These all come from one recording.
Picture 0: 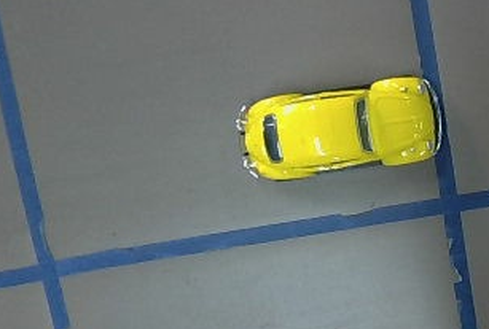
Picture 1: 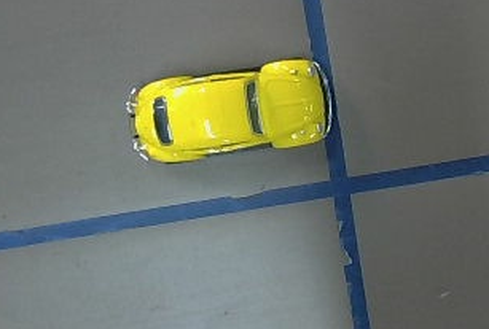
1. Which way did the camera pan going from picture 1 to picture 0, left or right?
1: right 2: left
2
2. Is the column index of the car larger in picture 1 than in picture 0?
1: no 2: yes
1
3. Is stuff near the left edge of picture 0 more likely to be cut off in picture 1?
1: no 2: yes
2
